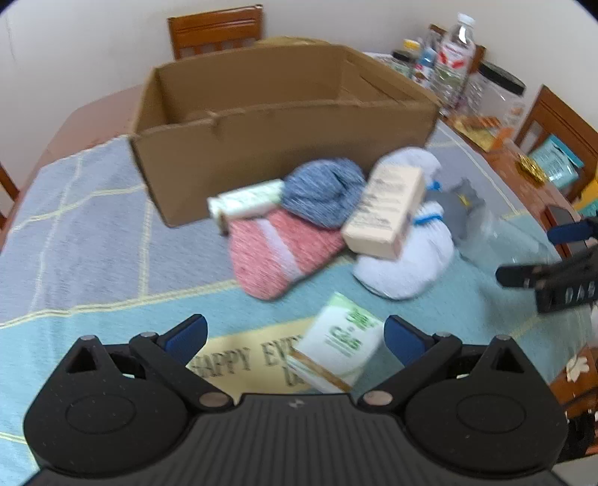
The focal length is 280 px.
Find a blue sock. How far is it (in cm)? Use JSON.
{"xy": [321, 190], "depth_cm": 18.2}
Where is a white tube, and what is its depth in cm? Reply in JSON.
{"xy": [246, 202], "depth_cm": 21.4}
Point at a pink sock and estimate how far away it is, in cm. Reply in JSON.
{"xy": [276, 254], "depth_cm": 19.6}
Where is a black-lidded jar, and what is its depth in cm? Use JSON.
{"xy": [497, 93], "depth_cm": 29.7}
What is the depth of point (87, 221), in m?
0.248
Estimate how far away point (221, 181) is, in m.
0.223
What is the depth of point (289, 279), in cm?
19.8
